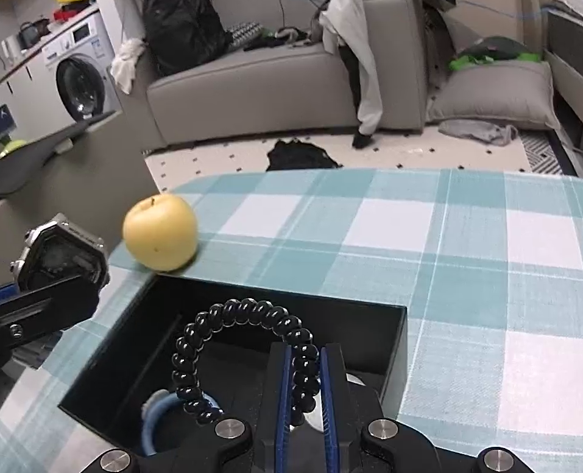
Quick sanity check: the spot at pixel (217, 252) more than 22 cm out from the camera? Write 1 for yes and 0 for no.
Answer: 1
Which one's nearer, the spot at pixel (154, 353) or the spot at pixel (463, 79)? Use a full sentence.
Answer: Looking at the spot at pixel (154, 353) and the spot at pixel (463, 79), the camera sits closer to the spot at pixel (154, 353).
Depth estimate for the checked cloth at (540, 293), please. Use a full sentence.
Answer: The z-distance from the camera to the checked cloth at (540, 293) is 23.8 cm.
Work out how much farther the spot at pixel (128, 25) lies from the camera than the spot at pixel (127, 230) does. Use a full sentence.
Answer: Depth-wise, the spot at pixel (128, 25) exceeds the spot at pixel (127, 230) by 124.1 cm.
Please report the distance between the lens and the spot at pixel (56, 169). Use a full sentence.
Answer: The spot at pixel (56, 169) is at a depth of 39.0 cm.
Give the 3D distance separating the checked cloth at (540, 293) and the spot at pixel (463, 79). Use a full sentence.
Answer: Going straight from the checked cloth at (540, 293) to the spot at pixel (463, 79) covers 122.9 cm.
